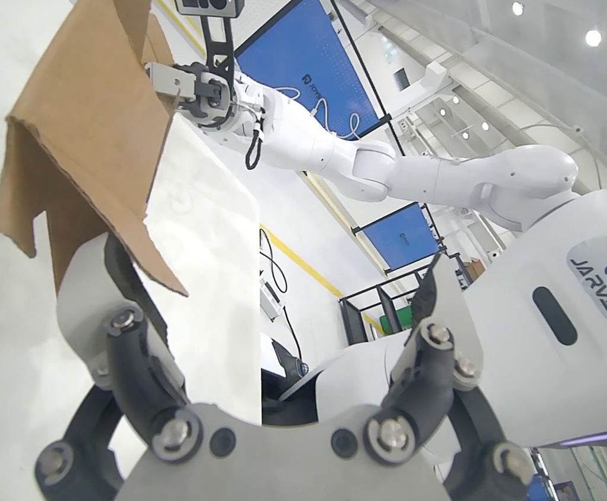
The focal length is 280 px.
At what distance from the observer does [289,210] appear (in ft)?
8.535

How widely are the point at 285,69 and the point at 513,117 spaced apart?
11.255 feet

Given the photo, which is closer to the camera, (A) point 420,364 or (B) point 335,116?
(A) point 420,364

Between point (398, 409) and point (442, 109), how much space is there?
604.4 centimetres

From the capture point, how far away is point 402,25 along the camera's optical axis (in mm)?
4864

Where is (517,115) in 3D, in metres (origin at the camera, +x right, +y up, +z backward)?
(3.022, 1.903, -3.936)

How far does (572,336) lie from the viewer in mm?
301

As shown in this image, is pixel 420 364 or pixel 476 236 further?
pixel 476 236

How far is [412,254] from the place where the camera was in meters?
4.542

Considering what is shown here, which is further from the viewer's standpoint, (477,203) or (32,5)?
(477,203)

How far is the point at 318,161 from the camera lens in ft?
1.515

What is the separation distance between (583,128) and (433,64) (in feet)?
7.754

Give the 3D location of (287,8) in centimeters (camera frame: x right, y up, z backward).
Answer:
(-12.8, 205.4, -227.6)

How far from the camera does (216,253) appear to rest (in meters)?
0.493

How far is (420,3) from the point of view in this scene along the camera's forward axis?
461.2 cm

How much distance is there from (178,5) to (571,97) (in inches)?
186.11

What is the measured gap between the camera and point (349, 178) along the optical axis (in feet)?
1.627
